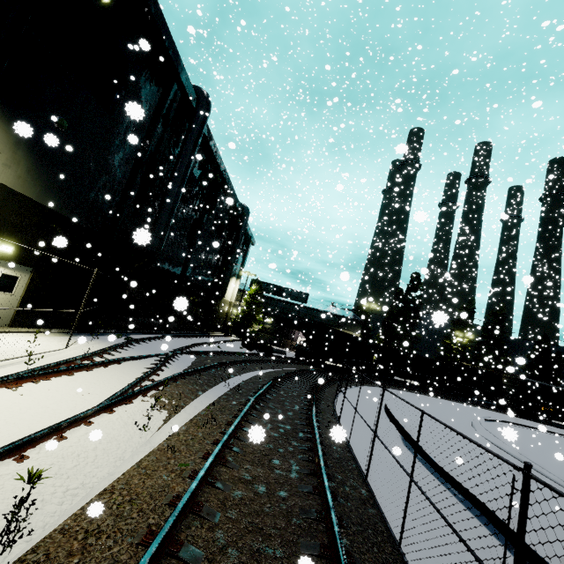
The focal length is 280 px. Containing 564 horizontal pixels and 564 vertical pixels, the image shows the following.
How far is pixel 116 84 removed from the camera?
13352 millimetres

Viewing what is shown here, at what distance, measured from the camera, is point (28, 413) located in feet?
16.6

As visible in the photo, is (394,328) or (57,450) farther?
(394,328)

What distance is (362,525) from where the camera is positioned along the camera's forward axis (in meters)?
4.55

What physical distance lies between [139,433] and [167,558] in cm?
306

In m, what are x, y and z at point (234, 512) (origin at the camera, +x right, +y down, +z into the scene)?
(-0.67, 3.28, 4.01)

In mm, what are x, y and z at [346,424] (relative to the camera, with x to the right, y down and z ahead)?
(2500, 5492, 10883)

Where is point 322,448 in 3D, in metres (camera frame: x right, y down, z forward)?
(1.06, 4.30, 7.30)

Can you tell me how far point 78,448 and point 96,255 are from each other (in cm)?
1274

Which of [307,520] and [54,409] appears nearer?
[307,520]

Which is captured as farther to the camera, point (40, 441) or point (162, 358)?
point (162, 358)

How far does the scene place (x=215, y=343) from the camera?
82.7 ft

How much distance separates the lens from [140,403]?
6.91m

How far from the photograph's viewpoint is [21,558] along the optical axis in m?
2.72

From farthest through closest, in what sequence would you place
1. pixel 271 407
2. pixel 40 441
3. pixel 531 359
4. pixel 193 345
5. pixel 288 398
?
pixel 531 359, pixel 193 345, pixel 288 398, pixel 271 407, pixel 40 441

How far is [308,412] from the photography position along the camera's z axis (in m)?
10.1

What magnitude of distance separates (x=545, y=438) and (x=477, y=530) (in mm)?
27279

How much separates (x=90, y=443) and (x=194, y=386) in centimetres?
536

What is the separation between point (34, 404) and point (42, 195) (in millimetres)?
9317

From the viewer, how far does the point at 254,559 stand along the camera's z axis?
3.31m

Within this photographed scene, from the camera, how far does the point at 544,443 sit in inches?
819

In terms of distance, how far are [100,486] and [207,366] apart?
8.97 m

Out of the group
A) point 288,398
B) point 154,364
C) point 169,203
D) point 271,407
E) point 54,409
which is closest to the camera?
point 54,409
